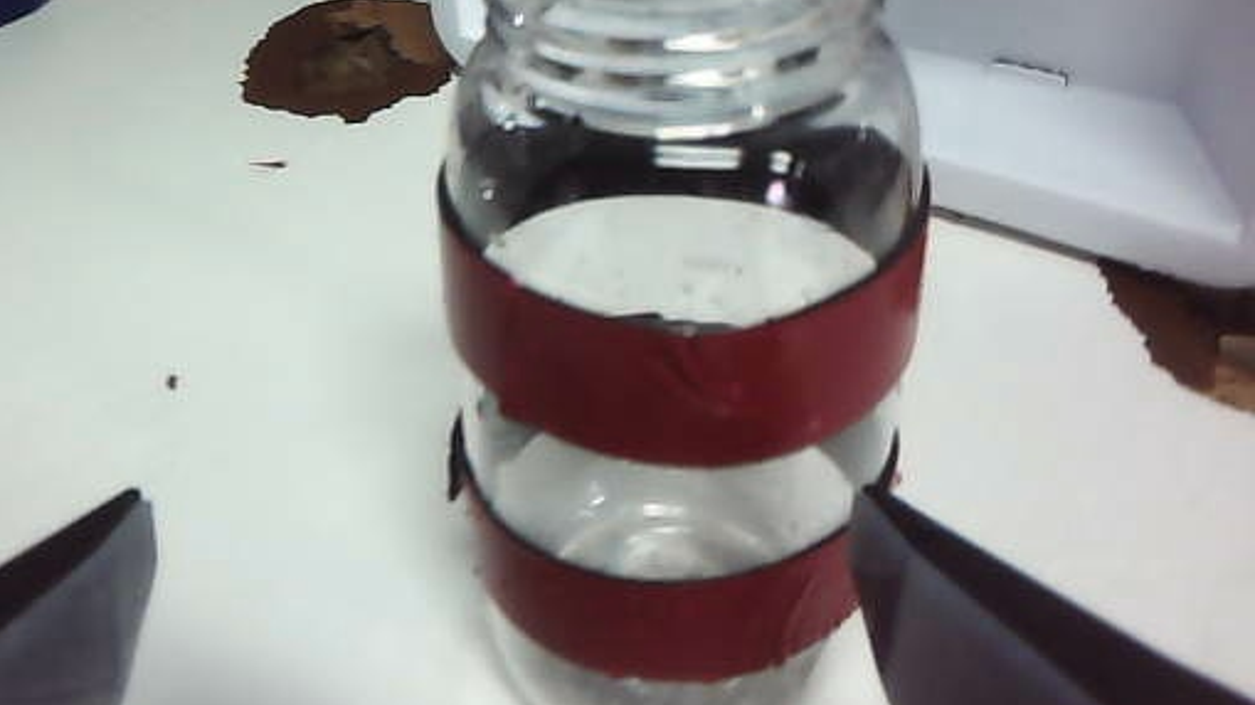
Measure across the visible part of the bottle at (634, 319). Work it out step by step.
Physical size ~ 5.9 cm
Endpoints: (449, 319), (913, 319)
Apparent size = 913 - 449 = 464 px
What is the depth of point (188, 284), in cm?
30.2
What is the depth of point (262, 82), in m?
0.402
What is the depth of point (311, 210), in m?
0.329
